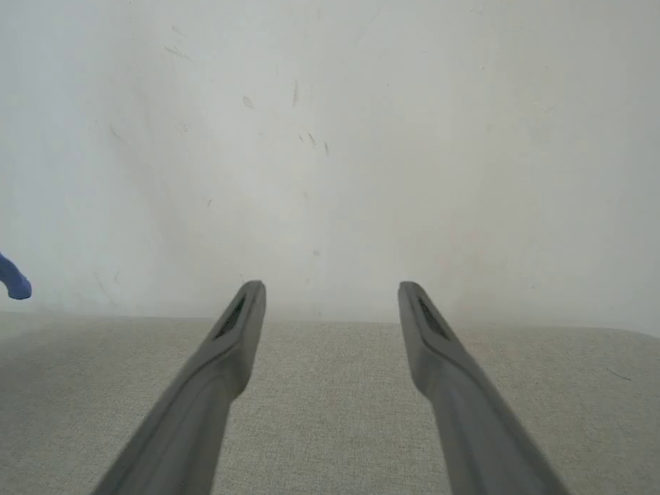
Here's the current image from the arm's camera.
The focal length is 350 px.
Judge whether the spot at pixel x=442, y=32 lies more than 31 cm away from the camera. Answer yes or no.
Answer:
Yes.
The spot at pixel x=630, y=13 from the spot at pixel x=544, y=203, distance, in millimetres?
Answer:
221
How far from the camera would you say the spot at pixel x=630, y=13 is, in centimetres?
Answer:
35.5
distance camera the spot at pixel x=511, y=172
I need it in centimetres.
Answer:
43.8
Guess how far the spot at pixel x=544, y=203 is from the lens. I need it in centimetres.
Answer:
44.8
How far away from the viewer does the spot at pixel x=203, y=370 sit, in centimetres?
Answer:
7.8
